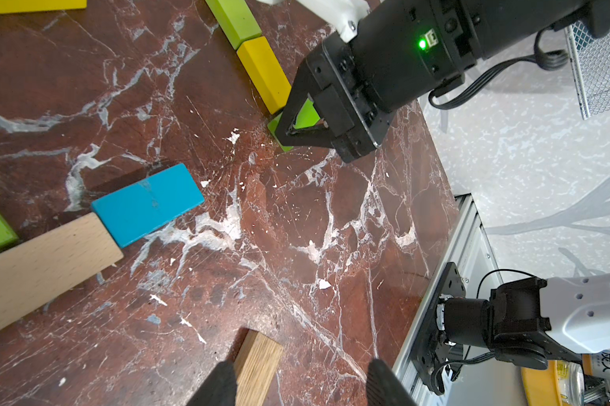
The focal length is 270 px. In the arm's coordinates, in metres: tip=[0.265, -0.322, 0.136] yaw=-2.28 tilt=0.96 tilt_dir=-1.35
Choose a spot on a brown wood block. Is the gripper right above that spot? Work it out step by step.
Brown wood block: pixel (256, 382)
Going straight down, the gripper lands at: (188, 335)
Offset right in the image ≈ 0.049 m
Offset up in the image ≈ -0.033 m
Image right, in the arm's axes = (cos(yaw), sin(yaw)) = (cos(-2.28), sin(-2.28)) = (-0.651, -0.759)
Image up, in the arm's axes = (-sin(yaw), cos(yaw)) = (0.759, -0.651)
Move = offset right × image right + offset up × image up = 0.049 × (-0.651, -0.759) + (-0.033) × (0.759, -0.651) = (-0.057, -0.016) m
Target = tip + move = (0.265, -0.322) + (-0.057, -0.016) = (0.208, -0.338) m
Distance to move = √((-0.057)² + (-0.016)²) = 0.059 m
Lined up (within 0.02 m)? 0.059 ≥ 0.02, so no
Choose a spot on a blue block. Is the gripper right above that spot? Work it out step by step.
Blue block: pixel (148, 202)
Going straight down, the gripper lands at: (188, 335)
Offset right in the image ≈ -0.038 m
Offset up in the image ≈ 0.079 m
Image right, in the arm's axes = (cos(yaw), sin(yaw)) = (cos(-2.28), sin(-2.28)) = (-0.651, -0.759)
Image up, in the arm's axes = (-sin(yaw), cos(yaw)) = (0.759, -0.651)
Move = offset right × image right + offset up × image up = -0.038 × (-0.651, -0.759) + 0.079 × (0.759, -0.651) = (0.085, -0.023) m
Target = tip + move = (0.265, -0.322) + (0.085, -0.023) = (0.350, -0.345) m
Distance to move = √(0.085² + (-0.023)²) = 0.088 m
Lined up (within 0.02 m)? 0.088 ≥ 0.02, so no
